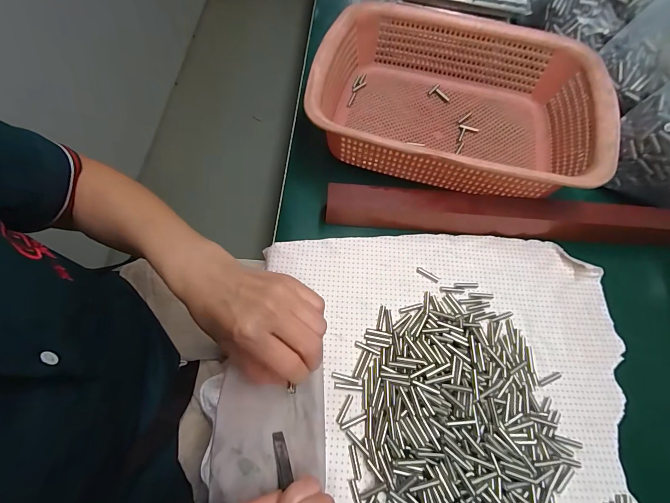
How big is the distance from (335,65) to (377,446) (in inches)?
14.95

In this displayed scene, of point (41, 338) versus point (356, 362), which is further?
point (356, 362)

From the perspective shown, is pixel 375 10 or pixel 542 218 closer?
pixel 542 218

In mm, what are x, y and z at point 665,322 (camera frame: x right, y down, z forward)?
(427, 92, 426)

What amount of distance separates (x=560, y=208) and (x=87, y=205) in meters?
0.44

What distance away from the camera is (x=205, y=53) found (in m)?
1.61

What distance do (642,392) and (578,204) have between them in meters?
0.30

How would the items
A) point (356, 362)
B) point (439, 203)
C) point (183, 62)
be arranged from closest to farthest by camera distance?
point (356, 362) < point (439, 203) < point (183, 62)

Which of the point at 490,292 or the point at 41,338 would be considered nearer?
the point at 41,338

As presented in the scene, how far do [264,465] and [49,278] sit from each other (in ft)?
0.67

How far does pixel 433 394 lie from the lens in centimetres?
26.3

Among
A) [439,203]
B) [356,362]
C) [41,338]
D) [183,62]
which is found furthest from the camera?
[183,62]

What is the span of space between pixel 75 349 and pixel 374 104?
391mm

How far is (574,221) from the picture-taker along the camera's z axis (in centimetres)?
32.8

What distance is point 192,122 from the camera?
1.48 m

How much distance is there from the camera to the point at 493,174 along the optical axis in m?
0.31

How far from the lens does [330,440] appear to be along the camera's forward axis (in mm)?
257

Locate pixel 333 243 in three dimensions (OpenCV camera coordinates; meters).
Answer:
(-0.001, -0.009, 0.332)

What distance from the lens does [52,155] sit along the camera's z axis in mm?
279

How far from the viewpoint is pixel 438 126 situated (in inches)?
16.55

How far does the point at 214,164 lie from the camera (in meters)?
1.53

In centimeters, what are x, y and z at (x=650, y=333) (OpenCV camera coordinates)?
(42.0, 10.9, 43.8)

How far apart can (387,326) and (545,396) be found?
14.6 centimetres
